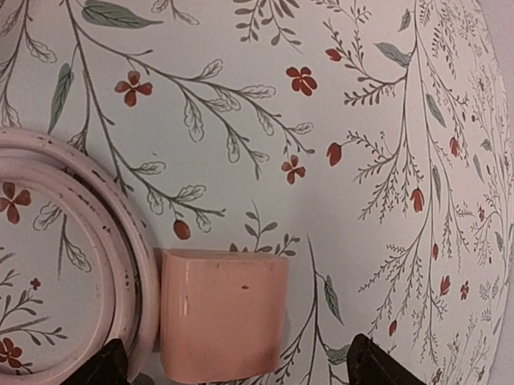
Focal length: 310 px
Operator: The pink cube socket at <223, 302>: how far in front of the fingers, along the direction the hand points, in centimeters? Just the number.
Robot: 0.6
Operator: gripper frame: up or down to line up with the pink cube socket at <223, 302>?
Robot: up
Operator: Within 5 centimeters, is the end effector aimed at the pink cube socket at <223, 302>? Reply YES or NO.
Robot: YES
